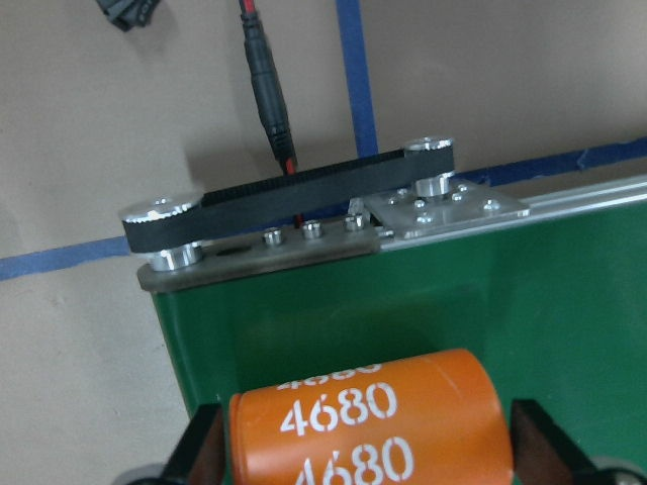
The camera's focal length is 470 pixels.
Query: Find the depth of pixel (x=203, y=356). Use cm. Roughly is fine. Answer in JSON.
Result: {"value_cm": 16}
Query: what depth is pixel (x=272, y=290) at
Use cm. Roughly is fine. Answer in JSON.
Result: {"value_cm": 16}
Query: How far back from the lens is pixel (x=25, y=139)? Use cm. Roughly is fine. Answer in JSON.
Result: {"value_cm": 20}
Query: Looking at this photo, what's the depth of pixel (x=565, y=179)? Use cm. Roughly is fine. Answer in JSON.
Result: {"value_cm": 23}
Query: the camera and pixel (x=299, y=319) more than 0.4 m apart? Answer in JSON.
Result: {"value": false}
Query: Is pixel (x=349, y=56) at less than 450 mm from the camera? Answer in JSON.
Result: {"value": true}
